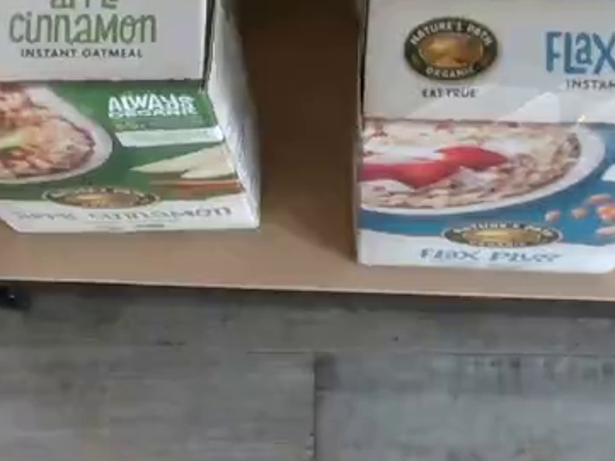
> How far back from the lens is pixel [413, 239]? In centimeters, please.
45.1 centimeters
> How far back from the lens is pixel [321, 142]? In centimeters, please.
53.6 centimeters
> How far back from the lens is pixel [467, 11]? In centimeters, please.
33.3 centimeters
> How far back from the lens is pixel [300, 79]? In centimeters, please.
54.3 centimeters
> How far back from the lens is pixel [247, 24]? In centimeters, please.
55.2 centimeters
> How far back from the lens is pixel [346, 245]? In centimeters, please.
52.5 centimeters
